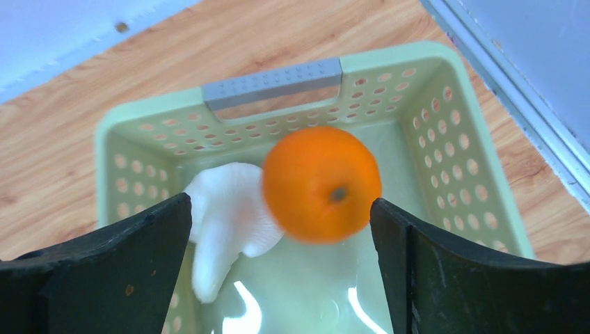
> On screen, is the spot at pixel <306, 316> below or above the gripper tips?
below
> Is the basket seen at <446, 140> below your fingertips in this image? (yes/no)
no
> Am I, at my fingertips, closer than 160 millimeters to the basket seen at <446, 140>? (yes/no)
yes
